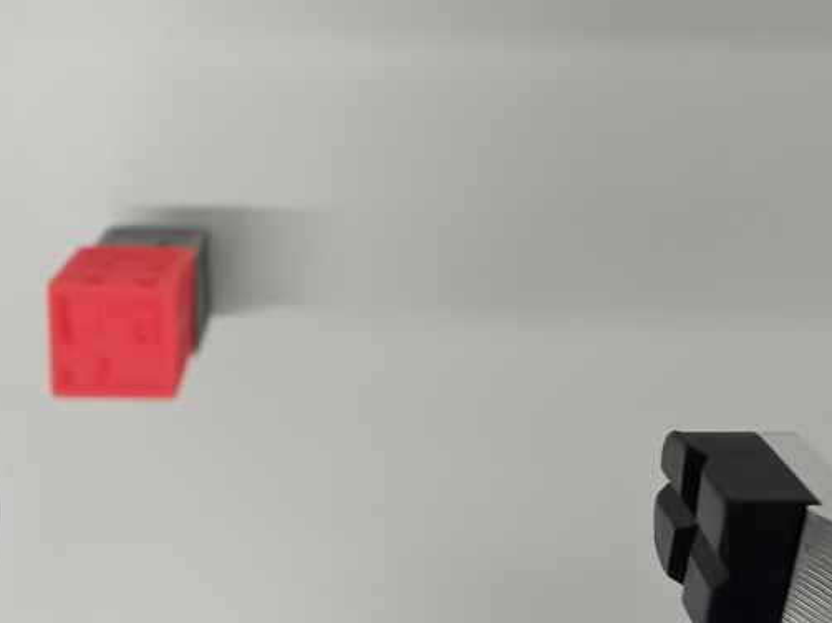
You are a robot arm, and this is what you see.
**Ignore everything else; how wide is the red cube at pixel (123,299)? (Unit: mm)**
67 millimetres

